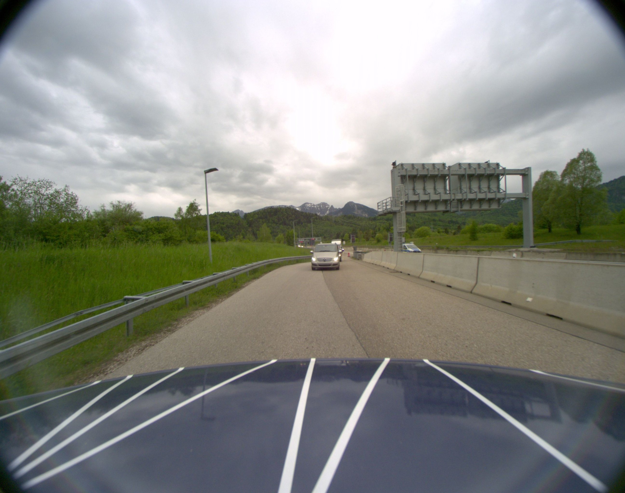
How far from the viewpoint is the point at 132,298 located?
235 inches

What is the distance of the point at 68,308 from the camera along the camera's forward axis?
4822mm

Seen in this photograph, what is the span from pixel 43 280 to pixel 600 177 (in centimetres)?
6312

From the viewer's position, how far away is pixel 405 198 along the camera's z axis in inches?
831

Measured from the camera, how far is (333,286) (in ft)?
30.7

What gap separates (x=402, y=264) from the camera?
12.9 meters

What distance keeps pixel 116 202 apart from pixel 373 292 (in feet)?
67.7

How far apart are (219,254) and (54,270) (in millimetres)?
10868

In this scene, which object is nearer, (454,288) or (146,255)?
(454,288)

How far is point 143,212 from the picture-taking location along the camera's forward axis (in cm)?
1884

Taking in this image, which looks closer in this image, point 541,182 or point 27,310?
point 27,310

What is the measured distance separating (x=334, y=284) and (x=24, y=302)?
856 cm

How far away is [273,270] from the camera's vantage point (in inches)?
607

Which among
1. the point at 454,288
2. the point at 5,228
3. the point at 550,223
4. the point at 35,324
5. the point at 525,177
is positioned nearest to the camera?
the point at 35,324

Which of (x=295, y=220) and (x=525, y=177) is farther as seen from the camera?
(x=295, y=220)

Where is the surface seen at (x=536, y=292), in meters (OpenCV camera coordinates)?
(4.99, 0.98, 4.91)

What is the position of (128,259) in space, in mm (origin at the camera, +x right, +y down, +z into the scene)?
(-6895, 387, 8171)

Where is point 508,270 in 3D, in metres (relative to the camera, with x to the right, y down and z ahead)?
(5.01, 0.57, 5.64)

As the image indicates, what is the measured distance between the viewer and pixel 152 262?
29.3ft

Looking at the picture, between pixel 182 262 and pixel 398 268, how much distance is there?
39.4 feet

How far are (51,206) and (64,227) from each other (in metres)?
3.14

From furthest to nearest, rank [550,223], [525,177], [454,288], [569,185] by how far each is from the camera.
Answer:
[550,223], [569,185], [525,177], [454,288]

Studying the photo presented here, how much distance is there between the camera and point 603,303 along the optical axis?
148 inches
